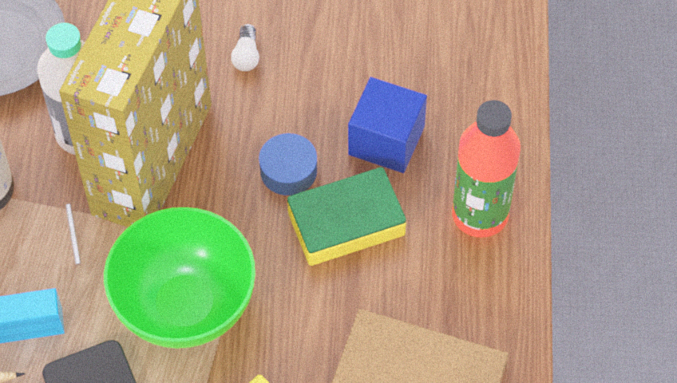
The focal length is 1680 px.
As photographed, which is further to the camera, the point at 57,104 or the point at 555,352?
the point at 555,352

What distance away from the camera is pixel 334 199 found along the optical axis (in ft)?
5.15

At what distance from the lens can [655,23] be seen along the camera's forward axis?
2586mm

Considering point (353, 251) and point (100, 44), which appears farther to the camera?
point (353, 251)

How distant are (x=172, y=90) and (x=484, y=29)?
0.36 m

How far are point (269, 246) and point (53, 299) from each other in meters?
0.21

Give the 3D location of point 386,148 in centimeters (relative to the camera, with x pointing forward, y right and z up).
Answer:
(159.0, 4.6, 4.0)

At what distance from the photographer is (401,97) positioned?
159.3 centimetres

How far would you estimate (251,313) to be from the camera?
1543 millimetres

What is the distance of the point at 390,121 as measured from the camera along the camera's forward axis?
1.58m

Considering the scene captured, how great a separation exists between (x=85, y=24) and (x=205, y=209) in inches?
9.97

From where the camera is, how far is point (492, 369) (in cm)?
148.5

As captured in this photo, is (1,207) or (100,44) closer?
(100,44)

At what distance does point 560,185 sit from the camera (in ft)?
8.01

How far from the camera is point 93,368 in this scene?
1.50 meters

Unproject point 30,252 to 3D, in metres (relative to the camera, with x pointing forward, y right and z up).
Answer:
(1.574, -0.288, -0.057)

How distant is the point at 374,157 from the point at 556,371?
78.0 cm
